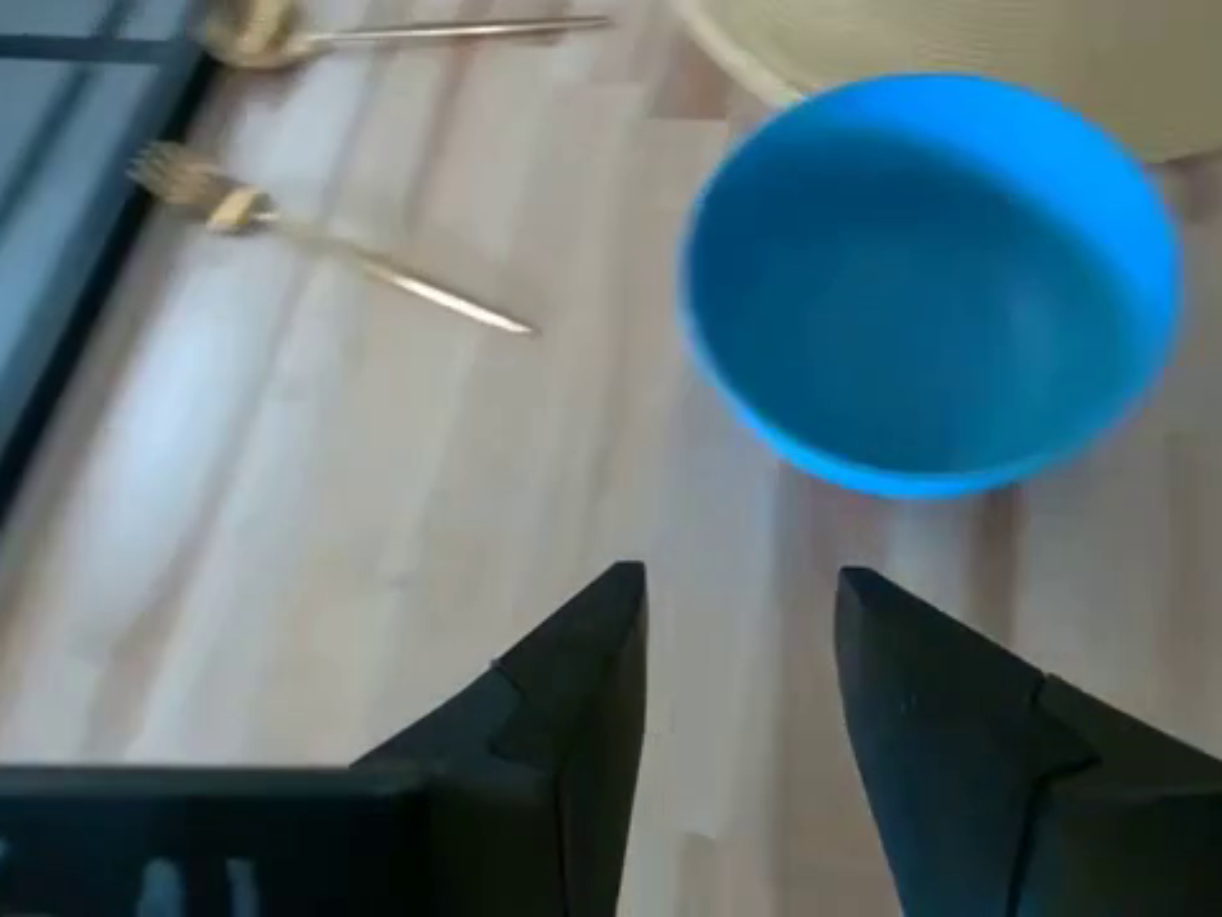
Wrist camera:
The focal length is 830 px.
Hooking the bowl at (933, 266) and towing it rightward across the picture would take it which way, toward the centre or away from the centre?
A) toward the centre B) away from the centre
B

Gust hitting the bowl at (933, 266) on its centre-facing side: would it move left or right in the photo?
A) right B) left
A

